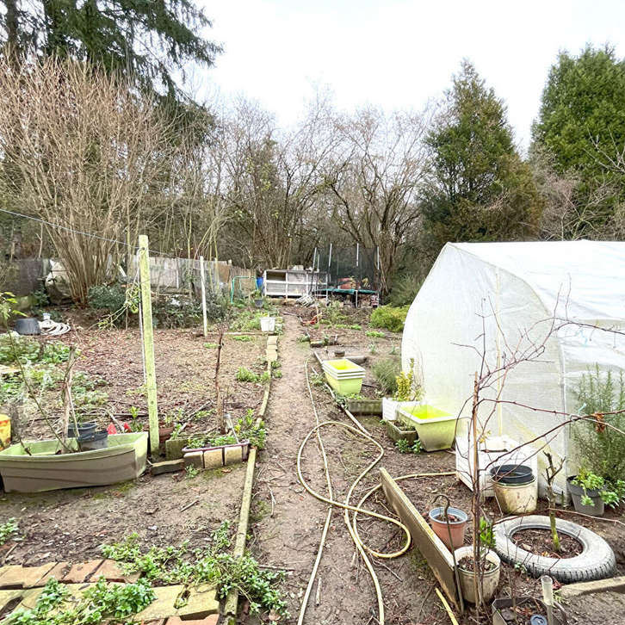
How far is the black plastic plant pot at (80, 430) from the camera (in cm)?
400.0
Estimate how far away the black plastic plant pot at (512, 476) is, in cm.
345.9
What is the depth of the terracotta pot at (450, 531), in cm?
290.2
